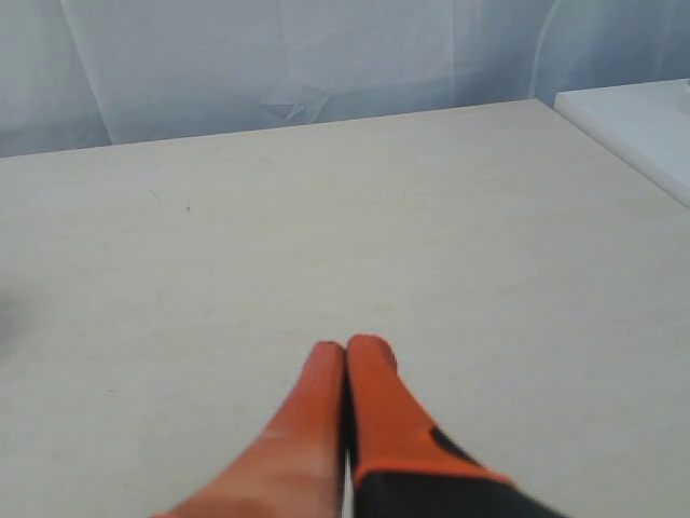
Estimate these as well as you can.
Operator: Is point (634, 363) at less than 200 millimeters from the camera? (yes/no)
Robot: no
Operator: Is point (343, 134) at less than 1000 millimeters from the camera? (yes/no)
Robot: yes
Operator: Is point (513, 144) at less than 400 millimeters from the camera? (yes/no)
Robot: no
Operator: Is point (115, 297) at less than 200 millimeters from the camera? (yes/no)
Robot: no
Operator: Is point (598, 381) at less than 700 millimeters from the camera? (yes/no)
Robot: yes
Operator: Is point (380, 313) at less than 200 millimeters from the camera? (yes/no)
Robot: no
